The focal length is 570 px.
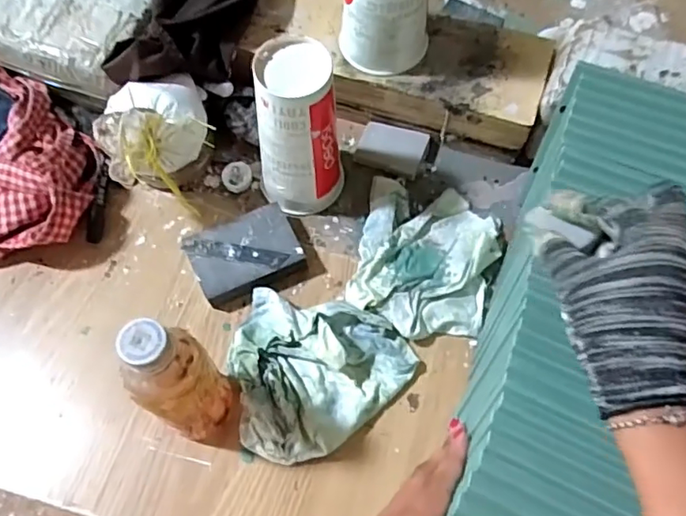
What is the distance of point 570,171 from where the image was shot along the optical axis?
0.436 m

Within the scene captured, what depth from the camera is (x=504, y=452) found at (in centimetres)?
34.5

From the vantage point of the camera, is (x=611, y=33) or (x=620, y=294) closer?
(x=620, y=294)

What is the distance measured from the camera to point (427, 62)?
1.851 ft

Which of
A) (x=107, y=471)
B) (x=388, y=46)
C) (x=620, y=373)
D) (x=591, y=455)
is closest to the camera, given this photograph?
(x=620, y=373)

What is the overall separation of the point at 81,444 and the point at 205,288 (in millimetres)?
165

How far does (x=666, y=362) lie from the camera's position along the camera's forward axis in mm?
295

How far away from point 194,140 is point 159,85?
6.0cm

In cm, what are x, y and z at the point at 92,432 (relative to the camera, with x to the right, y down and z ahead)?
(-21.2, 14.8, 48.2)

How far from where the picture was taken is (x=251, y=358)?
18.65 inches

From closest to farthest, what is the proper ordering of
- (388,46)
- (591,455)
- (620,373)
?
(620,373) → (591,455) → (388,46)

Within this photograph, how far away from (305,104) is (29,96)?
0.298 meters

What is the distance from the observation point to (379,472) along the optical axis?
1.527ft

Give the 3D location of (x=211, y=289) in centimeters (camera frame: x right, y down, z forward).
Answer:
(-11.9, 2.8, 51.2)

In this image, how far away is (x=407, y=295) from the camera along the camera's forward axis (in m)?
0.507

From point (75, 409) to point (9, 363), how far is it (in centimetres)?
7.4

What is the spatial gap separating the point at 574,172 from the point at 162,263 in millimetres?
377

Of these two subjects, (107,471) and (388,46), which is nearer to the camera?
(107,471)

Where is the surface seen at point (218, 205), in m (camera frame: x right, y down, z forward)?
(-0.128, -0.054, 0.585)

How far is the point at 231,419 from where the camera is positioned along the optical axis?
1.565ft

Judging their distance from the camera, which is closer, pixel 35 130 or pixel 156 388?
pixel 156 388

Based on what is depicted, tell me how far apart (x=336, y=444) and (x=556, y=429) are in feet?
0.590

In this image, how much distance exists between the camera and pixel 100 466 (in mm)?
470
